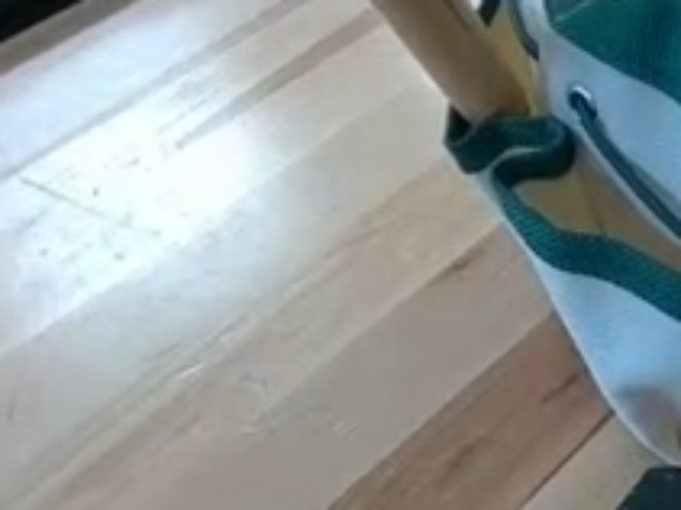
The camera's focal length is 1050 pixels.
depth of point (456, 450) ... 315 millimeters.
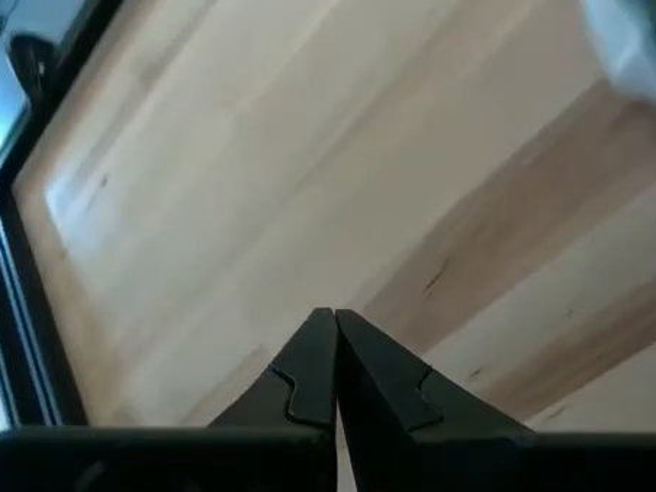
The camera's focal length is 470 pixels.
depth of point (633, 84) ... 191 millimeters.
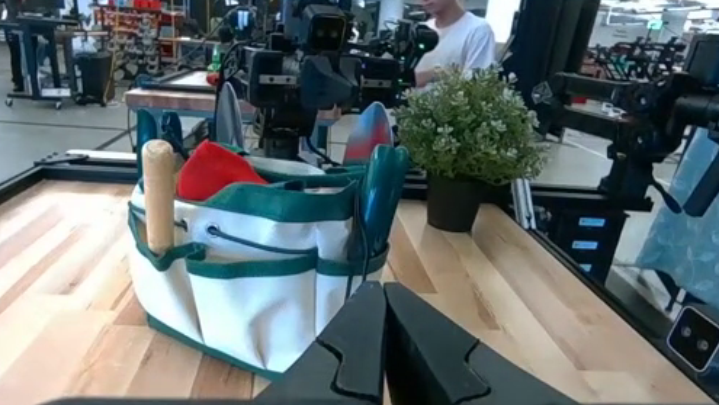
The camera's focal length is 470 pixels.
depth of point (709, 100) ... 767 millimeters.
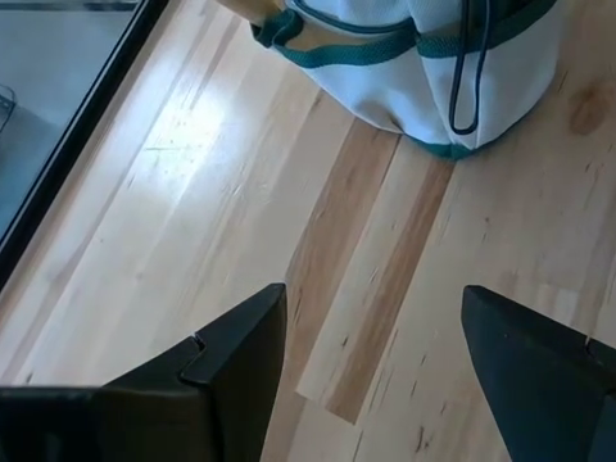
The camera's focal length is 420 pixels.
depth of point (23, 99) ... 2717 millimeters.
